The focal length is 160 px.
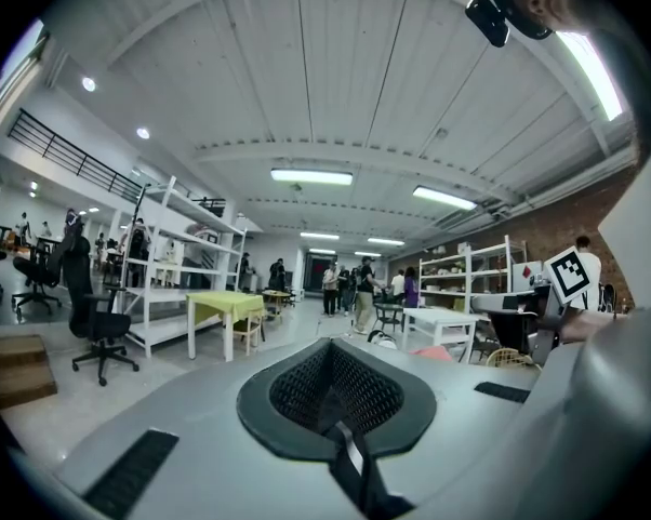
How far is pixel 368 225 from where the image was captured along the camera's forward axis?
16.036 ft

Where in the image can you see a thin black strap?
(358,477)

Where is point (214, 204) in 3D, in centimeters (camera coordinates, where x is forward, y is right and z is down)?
(627.4, -491.7, -243.9)

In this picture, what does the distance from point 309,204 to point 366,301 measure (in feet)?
8.59

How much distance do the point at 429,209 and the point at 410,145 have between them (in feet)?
6.87

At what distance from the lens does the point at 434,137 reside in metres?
1.55

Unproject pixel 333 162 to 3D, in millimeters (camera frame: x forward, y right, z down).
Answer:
(2353, 126, -1534)

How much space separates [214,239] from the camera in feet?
8.32

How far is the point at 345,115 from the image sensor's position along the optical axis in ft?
4.91

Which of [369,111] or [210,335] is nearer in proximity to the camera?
[369,111]

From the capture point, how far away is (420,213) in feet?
11.95

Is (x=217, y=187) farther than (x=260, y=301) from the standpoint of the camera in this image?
Yes

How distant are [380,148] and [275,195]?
2.50m

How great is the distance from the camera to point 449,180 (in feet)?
6.39

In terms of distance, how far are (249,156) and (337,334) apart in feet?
11.59

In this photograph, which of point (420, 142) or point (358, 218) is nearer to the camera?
point (420, 142)

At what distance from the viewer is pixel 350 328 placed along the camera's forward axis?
3730 millimetres

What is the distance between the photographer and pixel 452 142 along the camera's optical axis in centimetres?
151.7
